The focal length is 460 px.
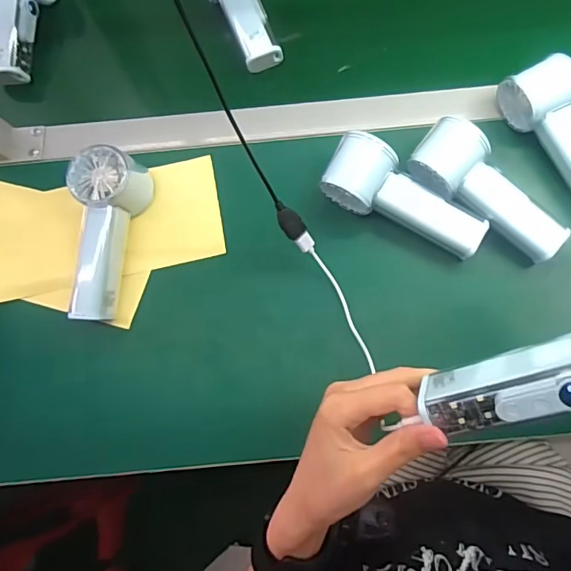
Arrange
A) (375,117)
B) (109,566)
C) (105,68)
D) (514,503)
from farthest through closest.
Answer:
(109,566) > (105,68) > (514,503) > (375,117)

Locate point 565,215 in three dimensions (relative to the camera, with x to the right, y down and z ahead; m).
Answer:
(0.279, -0.071, 0.427)

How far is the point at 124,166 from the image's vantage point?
0.417 metres

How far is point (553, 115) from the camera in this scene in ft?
1.278

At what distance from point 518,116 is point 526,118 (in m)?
0.010

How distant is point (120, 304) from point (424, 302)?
0.280 meters

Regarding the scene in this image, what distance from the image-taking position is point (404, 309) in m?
0.423

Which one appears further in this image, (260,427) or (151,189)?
(151,189)

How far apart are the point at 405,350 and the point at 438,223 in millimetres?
118

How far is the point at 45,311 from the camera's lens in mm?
457

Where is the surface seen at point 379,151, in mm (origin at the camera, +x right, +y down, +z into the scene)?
(85, -121, 393)

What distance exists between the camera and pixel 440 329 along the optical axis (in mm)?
415

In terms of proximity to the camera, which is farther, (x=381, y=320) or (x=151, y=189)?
(x=151, y=189)

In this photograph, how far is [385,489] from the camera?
528 mm

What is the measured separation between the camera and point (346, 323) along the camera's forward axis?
1.353ft

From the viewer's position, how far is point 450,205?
39.7 centimetres

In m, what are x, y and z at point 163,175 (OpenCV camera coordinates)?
(-0.121, -0.115, 0.472)

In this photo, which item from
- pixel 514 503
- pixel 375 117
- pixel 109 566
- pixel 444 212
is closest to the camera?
pixel 444 212

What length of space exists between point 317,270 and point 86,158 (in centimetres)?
22.7

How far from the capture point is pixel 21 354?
0.451 m

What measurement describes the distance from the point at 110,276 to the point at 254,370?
0.158m

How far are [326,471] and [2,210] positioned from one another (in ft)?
1.305

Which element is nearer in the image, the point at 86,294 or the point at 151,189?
the point at 86,294
